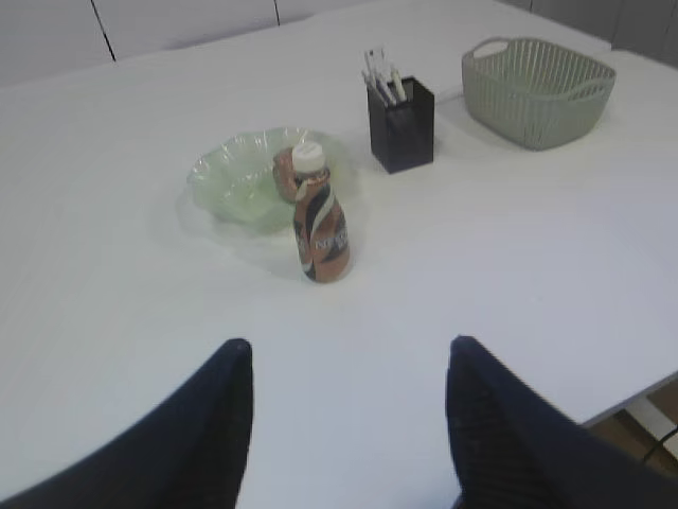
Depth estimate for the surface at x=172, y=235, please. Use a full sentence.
Relative to the camera, the surface at x=172, y=235 sits at a depth of 68.8 centimetres.
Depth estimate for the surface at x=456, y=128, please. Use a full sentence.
Relative to the camera, the surface at x=456, y=128 sits at a depth of 83.2 centimetres.
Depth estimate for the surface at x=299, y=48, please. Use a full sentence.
Relative to the camera, the surface at x=299, y=48 sits at a depth of 115.6 centimetres.
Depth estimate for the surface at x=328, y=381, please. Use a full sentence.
Relative to the camera, the surface at x=328, y=381 sits at a depth of 49.7 centimetres.
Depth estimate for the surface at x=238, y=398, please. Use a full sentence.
Relative to the camera, the surface at x=238, y=398 sits at a depth of 10.5 centimetres.
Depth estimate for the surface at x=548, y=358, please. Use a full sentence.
Relative to the camera, the surface at x=548, y=358 sits at a depth of 49.6 centimetres.
